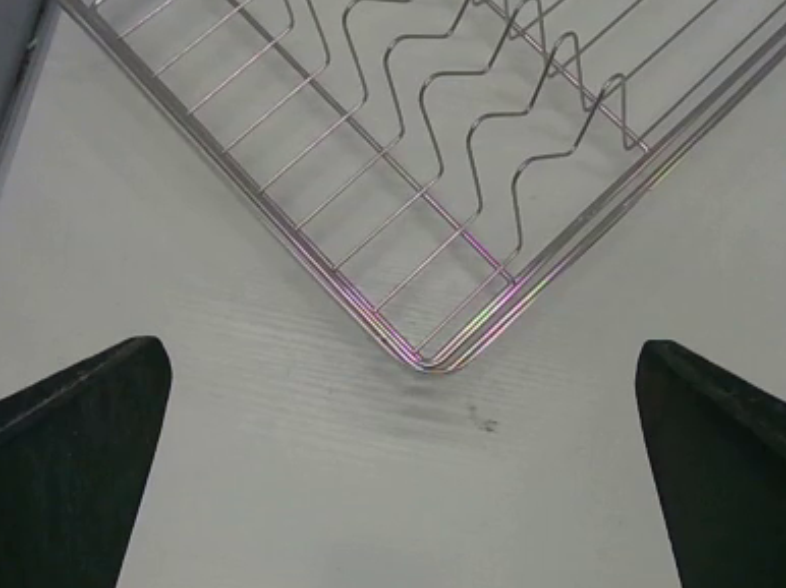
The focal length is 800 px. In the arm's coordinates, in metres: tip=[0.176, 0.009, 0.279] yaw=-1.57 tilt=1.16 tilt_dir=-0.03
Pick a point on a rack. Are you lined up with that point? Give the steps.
Rack: pixel (446, 3)
Where the gripper would land if lowered straight down: (388, 436)
Offset right in the picture: about 0.030 m
Offset up in the picture: about 0.252 m
Picture right, in the arm's axes = (cos(yaw), sin(yaw)) = (cos(-1.57), sin(-1.57)) = (0.001, -1.000)
Picture up, in the arm's axes = (-sin(yaw), cos(yaw)) = (1.000, 0.001)
Move = offset right * picture right + offset up * picture up = 0.030 * (0.001, -1.000) + 0.252 * (1.000, 0.001) = (0.252, -0.030) m
Target = tip + move = (0.176, 0.009) + (0.252, -0.030) = (0.428, -0.021) m
Distance to move = sqrt(0.252^2 + (-0.030)^2) = 0.254 m
Lined up (within 0.02 m)? 0.254 >= 0.02, so no
